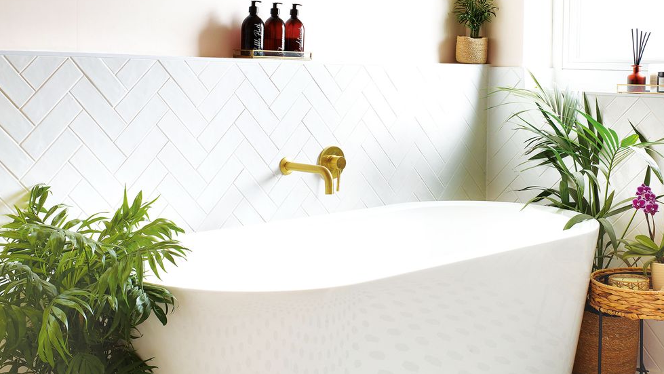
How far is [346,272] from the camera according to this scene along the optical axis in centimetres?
307

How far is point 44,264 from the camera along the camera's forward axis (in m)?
2.14

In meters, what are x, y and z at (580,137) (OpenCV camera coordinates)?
(1.01, -0.20, 3.31)

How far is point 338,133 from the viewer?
3260mm

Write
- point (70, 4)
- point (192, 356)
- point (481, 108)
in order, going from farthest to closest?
point (481, 108) > point (70, 4) > point (192, 356)

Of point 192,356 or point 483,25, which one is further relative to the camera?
point 483,25

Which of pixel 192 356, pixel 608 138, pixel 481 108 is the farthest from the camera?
pixel 481 108

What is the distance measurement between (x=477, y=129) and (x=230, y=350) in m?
2.07

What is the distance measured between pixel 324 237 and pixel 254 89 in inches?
23.5

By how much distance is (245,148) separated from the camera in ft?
9.73

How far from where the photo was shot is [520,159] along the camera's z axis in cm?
373

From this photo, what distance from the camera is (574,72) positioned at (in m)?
3.66

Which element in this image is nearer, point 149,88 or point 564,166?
point 149,88

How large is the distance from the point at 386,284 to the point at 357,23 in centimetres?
153

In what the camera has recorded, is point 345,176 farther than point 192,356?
Yes

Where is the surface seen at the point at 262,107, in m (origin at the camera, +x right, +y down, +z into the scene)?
(-0.25, -0.29, 2.99)

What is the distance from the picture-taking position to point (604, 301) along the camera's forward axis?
9.83 ft

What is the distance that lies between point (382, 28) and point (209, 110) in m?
1.03

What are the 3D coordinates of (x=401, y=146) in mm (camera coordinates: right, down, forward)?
(298, -171, 3508)

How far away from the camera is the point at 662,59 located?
3.38m

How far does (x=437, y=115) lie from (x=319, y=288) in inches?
67.5

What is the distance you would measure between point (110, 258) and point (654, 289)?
1976 mm

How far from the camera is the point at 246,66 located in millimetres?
2932
